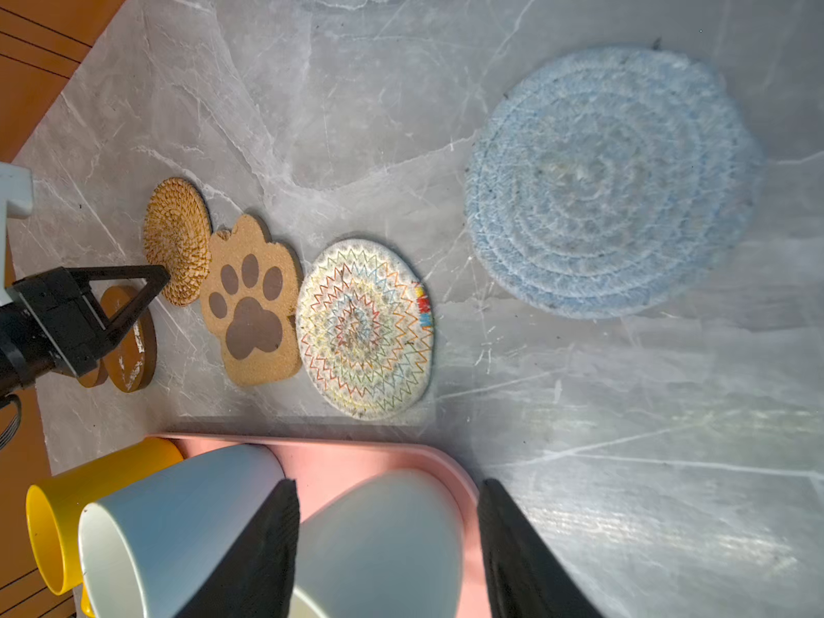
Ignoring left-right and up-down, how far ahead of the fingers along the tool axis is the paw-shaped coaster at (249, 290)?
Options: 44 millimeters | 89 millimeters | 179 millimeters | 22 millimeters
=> 179 millimeters
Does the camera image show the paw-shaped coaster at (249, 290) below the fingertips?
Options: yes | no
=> no
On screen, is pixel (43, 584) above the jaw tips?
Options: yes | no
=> no
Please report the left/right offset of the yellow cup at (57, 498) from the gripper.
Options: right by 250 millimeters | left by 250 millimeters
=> left by 250 millimeters
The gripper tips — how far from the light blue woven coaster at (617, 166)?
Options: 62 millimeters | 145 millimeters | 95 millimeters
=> 145 millimeters
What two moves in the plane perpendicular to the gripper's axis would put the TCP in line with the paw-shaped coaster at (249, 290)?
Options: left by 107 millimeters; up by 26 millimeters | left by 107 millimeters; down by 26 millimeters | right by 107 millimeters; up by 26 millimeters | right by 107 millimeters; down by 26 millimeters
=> left by 107 millimeters; down by 26 millimeters
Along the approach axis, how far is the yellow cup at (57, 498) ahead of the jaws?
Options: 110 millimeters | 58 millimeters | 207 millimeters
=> 110 millimeters
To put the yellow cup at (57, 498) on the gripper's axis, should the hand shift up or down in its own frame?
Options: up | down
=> down
